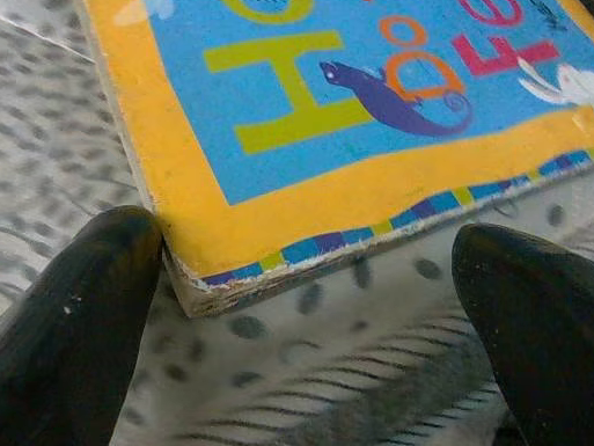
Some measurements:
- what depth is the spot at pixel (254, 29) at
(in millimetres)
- approx. 125 mm
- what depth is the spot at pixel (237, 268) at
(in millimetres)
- approx. 101 mm
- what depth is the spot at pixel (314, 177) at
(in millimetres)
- approx. 112 mm
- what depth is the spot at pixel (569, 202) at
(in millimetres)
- approx. 134 mm
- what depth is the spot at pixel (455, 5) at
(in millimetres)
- approx. 153 mm
